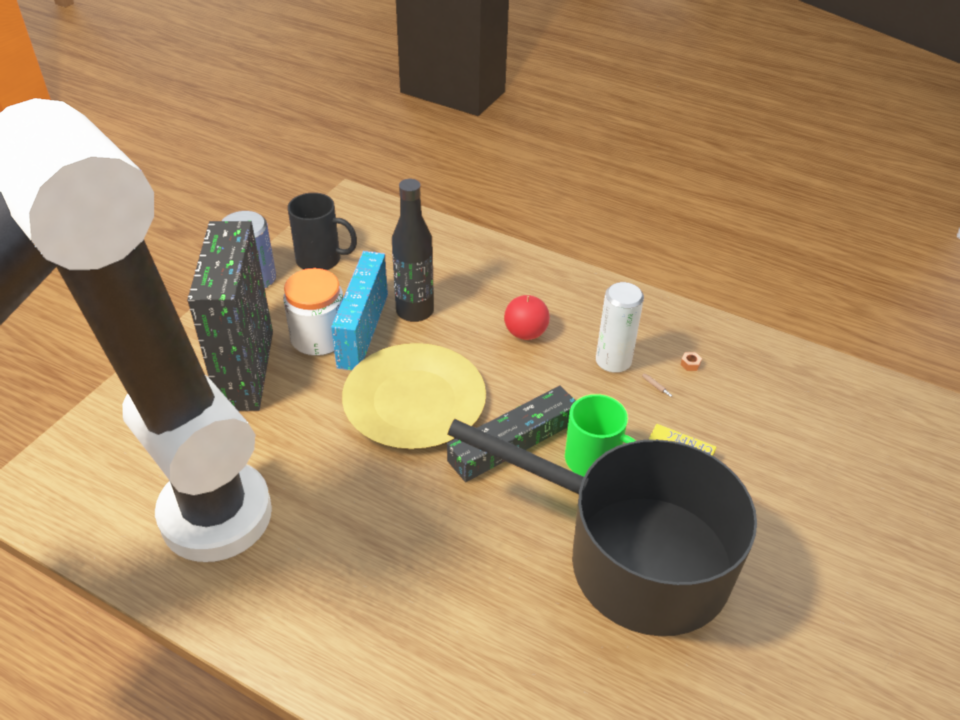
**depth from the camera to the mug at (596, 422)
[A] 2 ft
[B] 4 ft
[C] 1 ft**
[B] 4 ft

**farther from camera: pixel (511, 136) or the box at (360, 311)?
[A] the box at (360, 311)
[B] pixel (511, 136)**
[B] pixel (511, 136)

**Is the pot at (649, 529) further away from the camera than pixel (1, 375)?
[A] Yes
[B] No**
[B] No

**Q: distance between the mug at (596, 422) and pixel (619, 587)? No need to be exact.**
1 ft

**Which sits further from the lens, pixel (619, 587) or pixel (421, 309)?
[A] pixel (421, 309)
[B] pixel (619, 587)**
[A] pixel (421, 309)

